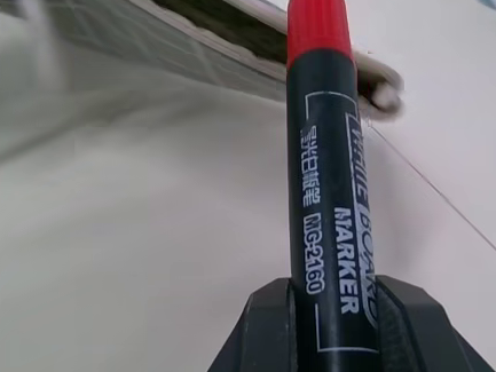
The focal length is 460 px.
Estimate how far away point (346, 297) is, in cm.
8.4
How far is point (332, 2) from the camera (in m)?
0.118
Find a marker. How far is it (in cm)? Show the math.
Position in the image: (331, 240)
Endpoints: (290, 228), (370, 224)
Size in the image = sqrt((370 - 290)^2 + (228 - 224)^2) = 80 px
Physical size: about 1.7 cm
Distance = focal length * physical size / size in the image = 460 * 1.7 / 80 = 9.8 cm
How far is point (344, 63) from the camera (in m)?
0.110
